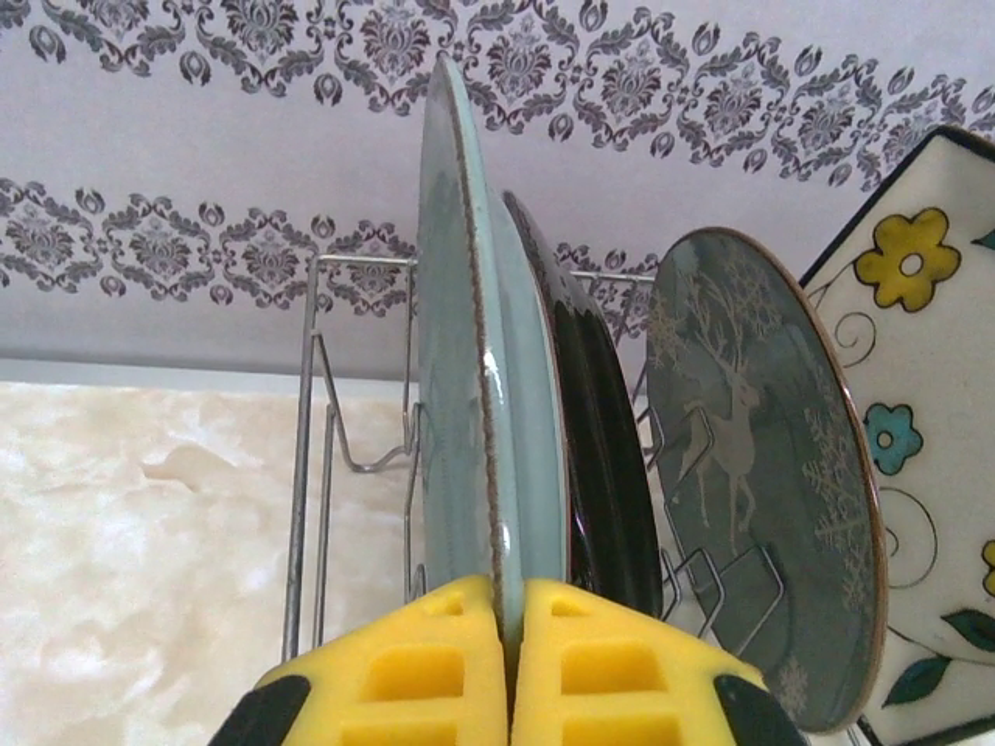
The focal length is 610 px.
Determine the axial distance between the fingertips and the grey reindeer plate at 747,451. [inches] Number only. 6.6
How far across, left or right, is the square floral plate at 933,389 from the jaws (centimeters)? right: 19.8
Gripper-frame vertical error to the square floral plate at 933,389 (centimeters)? down: 5.1
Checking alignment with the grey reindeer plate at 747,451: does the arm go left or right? right
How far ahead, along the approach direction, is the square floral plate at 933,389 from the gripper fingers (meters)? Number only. 0.177
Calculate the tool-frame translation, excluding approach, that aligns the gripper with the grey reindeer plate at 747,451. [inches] right: 4.5, down: 3.1
